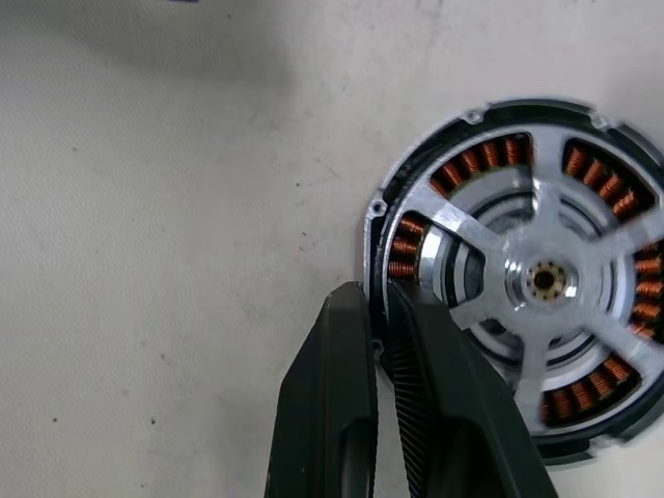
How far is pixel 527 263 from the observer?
9.7cm

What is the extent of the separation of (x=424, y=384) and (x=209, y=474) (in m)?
0.083

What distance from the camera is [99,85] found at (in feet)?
0.357

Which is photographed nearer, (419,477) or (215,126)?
(419,477)

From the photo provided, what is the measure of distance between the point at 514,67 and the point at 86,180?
0.140 m

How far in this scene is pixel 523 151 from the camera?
0.104m

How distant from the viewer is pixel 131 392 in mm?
110

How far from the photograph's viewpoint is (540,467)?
0.055m

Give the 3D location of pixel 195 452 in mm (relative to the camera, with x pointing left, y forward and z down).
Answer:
(37, 114, 57)

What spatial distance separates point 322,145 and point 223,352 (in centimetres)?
6.7

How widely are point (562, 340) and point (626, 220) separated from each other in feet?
0.113

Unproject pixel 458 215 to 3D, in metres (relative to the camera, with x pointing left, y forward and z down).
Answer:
(-0.032, 0.100, -0.008)

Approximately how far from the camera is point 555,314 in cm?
9.8

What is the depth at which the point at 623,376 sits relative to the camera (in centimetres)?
10.0

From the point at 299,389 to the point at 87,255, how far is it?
7.6cm

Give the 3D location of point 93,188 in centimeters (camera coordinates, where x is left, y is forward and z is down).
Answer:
(6.2, 10.8, -1.6)

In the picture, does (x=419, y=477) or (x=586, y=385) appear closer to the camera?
(x=419, y=477)

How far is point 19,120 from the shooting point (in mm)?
104

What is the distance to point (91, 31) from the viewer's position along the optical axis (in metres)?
0.108

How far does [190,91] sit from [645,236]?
125 mm

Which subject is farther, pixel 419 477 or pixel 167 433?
pixel 167 433
